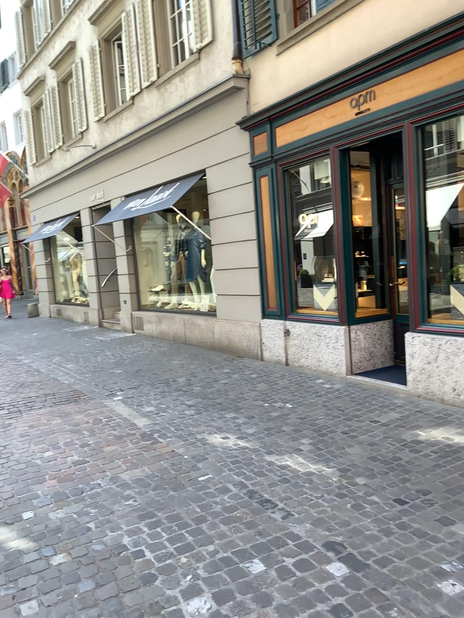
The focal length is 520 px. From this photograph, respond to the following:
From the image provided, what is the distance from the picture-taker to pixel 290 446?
4.19 m

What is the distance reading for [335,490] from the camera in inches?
134

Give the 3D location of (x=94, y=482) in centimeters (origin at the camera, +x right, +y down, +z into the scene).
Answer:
(-99, 125, 367)

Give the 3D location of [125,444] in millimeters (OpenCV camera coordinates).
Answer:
(-923, 1180, 4438)

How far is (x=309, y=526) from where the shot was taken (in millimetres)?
2951

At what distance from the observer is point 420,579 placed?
8.05 feet

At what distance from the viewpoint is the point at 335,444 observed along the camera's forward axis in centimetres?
419

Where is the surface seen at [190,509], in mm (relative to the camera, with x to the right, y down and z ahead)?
(-261, 1258, 3207)

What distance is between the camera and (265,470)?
148 inches

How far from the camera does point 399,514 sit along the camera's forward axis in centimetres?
306

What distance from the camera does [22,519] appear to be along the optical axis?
3.24 metres

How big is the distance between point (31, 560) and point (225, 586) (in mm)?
1097

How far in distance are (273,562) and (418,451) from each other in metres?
1.80

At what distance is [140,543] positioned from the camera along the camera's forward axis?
285cm
